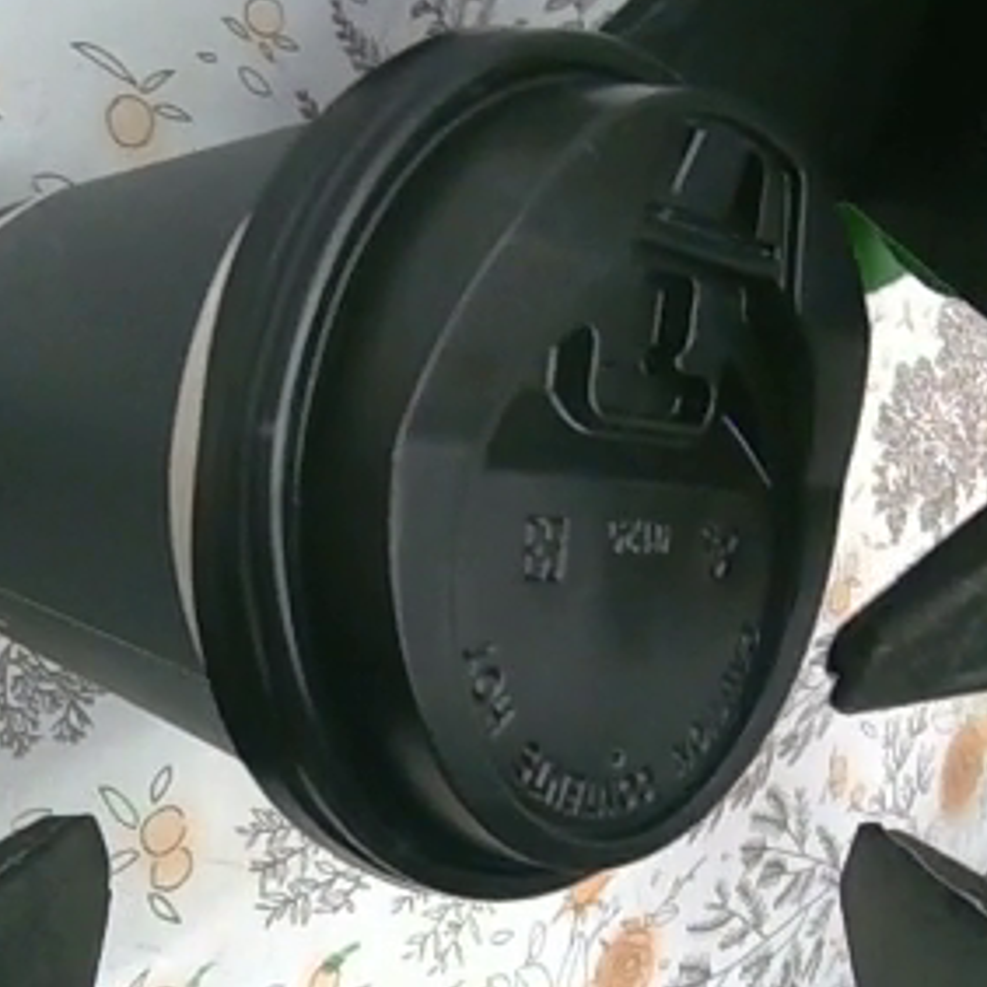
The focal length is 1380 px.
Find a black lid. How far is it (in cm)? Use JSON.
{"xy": [533, 407], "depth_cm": 12.2}
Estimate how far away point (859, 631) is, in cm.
14.1
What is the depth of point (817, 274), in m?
0.148
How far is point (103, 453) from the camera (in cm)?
13.3
